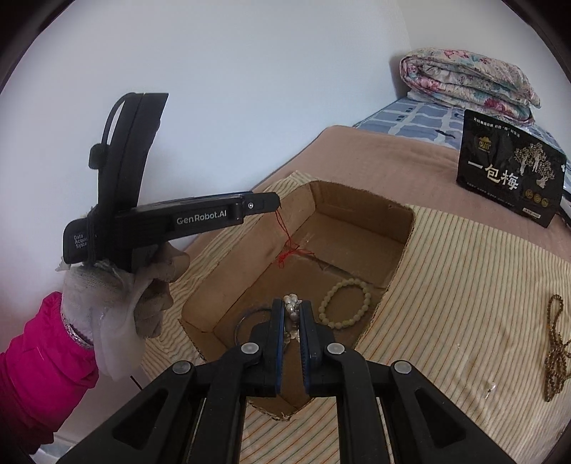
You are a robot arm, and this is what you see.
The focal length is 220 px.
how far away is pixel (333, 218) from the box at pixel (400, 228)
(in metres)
0.107 metres

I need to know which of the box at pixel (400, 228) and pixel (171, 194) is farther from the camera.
Pixel (171, 194)

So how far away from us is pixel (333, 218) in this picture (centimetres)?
32.8 centimetres

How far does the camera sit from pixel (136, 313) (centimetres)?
13.5 centimetres

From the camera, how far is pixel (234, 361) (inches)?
2.6 inches

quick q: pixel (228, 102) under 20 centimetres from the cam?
No

